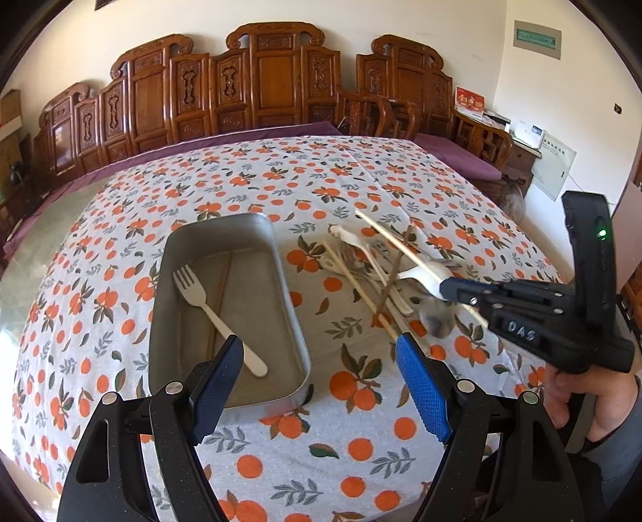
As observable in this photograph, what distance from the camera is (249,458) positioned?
5.88 inches

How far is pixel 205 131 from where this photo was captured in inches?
40.96

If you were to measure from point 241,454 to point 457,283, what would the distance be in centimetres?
23.0

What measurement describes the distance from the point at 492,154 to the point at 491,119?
537mm

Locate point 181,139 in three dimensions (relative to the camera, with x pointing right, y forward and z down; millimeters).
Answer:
(-743, 1022, -716)

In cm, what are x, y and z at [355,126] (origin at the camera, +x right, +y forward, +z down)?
(15.7, 97.7, -66.8)

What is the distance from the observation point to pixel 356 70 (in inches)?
40.72

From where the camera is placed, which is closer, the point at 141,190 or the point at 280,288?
the point at 280,288

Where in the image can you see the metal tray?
(257, 294)

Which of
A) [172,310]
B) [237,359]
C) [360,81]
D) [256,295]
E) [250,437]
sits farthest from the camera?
[360,81]

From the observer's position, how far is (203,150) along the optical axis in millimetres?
579

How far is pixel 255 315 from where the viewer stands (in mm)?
243

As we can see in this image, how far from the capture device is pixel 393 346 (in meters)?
0.228

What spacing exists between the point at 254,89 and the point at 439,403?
140.5 centimetres

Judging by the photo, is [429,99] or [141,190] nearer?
[141,190]

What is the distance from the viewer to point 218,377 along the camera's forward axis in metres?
0.083

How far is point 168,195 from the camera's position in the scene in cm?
40.6

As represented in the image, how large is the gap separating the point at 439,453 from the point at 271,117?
1.405 m
